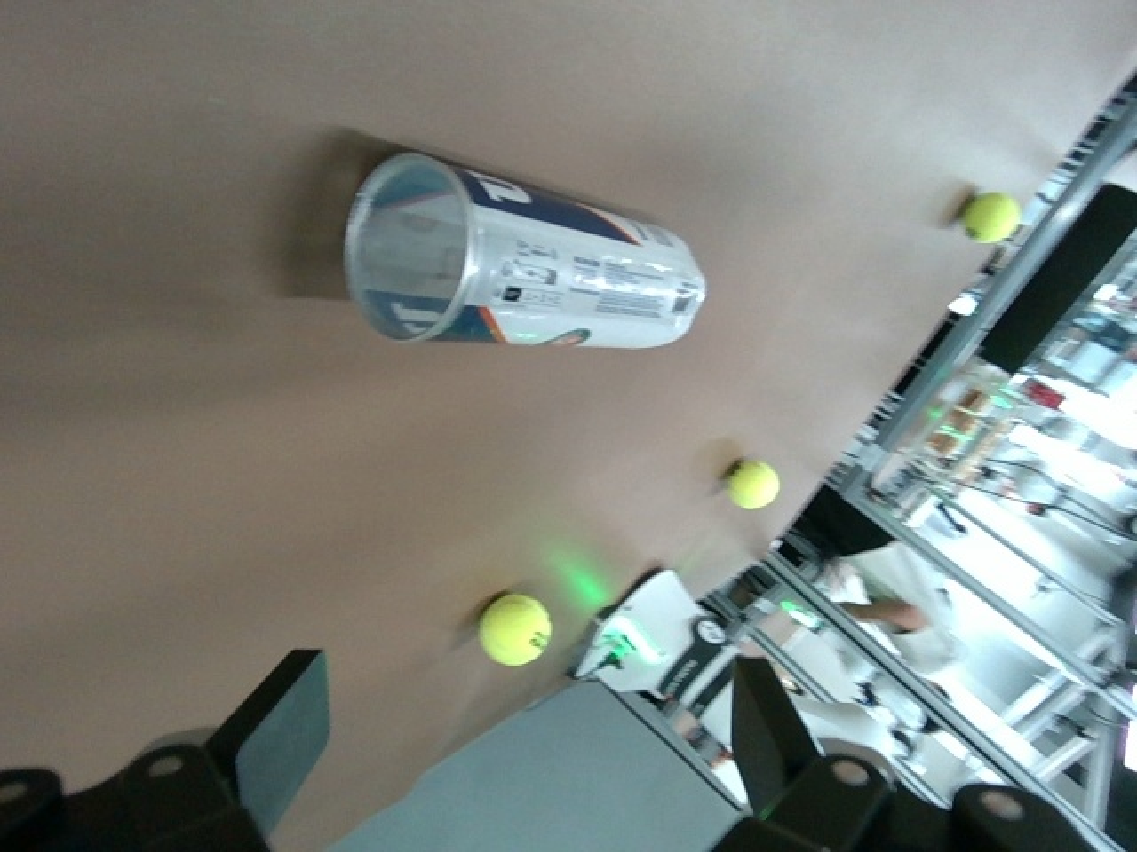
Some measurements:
Which would a lidar pulse from the camera bounce back from sooner: the can at (539,291) or the printed tennis ball at (516,631)?
A. the can
B. the printed tennis ball
Answer:
A
To crop the can at (539,291) out of the photo while keeping the printed tennis ball at (516,631), which edge should you trim from: bottom or top?
A. top
B. bottom
Answer:
A
